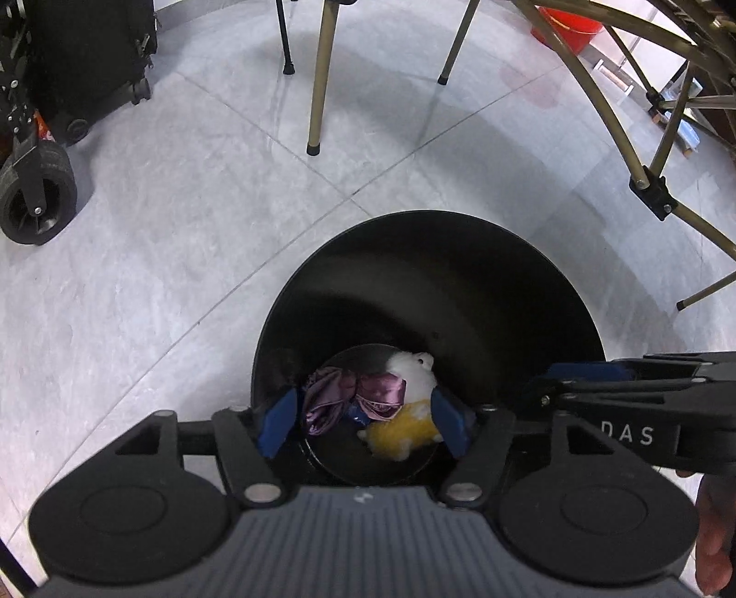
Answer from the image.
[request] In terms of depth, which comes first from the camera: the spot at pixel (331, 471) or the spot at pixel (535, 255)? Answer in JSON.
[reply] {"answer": "spot at pixel (535, 255)"}
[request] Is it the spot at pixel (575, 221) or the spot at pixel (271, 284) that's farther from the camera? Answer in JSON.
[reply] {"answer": "spot at pixel (575, 221)"}
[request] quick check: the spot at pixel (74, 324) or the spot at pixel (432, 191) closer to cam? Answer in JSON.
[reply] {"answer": "spot at pixel (74, 324)"}
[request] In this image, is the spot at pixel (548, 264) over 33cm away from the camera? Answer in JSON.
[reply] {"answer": false}
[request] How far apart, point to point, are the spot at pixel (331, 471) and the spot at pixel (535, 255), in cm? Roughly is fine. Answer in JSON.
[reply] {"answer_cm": 33}
